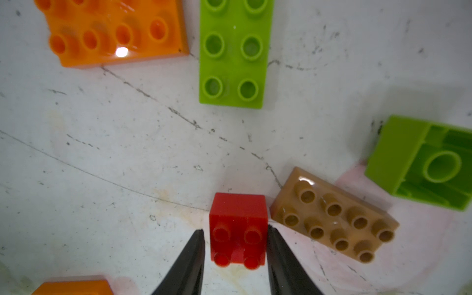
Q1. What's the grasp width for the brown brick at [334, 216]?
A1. 0.033 metres

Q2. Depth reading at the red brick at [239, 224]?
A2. 0.089 metres

